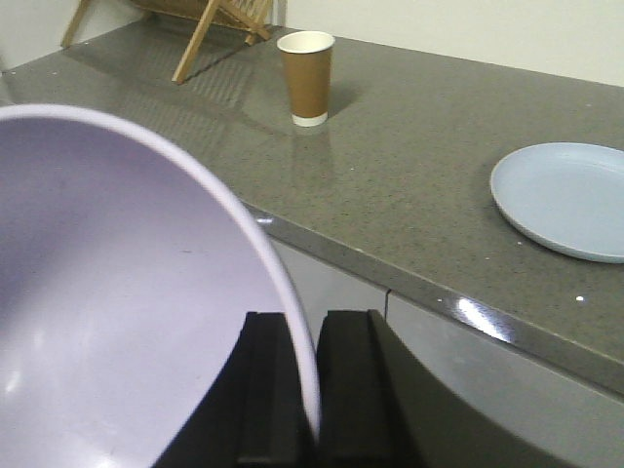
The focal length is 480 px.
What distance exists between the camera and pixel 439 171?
0.689m

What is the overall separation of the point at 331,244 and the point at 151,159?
471 mm

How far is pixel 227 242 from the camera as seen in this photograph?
0.467 feet

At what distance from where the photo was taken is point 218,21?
1121 millimetres

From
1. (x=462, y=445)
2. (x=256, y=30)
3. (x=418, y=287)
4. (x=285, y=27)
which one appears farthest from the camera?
(x=285, y=27)

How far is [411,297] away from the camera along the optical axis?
562 millimetres

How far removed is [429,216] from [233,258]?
49.9cm

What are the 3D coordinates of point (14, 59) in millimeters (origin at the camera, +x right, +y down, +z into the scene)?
(-689, -367, 1114)

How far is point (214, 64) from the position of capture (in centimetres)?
105.3

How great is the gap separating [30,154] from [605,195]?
25.42 inches

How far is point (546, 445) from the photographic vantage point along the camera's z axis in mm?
551

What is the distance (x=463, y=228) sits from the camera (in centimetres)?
59.1

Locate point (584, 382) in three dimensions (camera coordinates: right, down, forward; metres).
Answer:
(0.268, 0.162, 0.487)

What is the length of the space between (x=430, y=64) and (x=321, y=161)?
40.9 centimetres

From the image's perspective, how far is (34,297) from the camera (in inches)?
6.34

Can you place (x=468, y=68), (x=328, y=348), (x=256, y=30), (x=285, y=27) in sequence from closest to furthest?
(x=328, y=348), (x=468, y=68), (x=256, y=30), (x=285, y=27)

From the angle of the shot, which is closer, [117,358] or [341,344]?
[341,344]

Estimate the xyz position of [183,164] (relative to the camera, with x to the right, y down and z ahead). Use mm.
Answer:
(-30, -13, 109)

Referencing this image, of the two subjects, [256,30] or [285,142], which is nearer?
[285,142]

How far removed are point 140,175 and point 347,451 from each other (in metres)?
0.097

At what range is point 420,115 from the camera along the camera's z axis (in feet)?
2.684

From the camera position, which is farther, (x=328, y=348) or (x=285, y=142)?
(x=285, y=142)

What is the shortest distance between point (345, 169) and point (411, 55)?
1.498ft
